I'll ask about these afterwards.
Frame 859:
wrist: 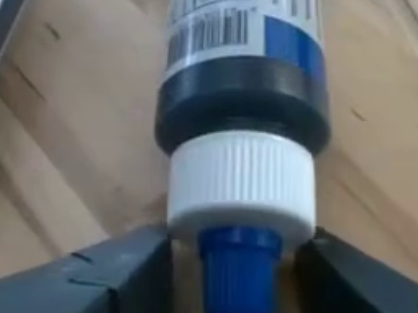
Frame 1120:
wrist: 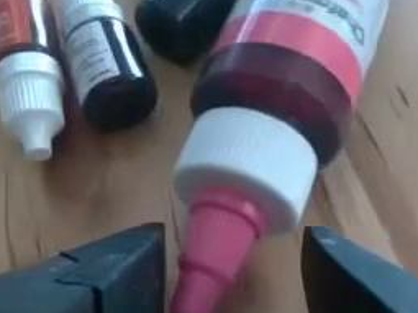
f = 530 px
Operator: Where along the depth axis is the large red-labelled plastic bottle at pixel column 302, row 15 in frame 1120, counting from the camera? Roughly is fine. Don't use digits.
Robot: One hundred fourteen millimetres.
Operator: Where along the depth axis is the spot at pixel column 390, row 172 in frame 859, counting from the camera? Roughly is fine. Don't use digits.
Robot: One hundred twenty-six millimetres.
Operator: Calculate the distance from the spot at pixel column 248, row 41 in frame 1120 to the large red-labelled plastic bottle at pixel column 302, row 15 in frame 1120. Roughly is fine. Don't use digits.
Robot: Thirteen millimetres.
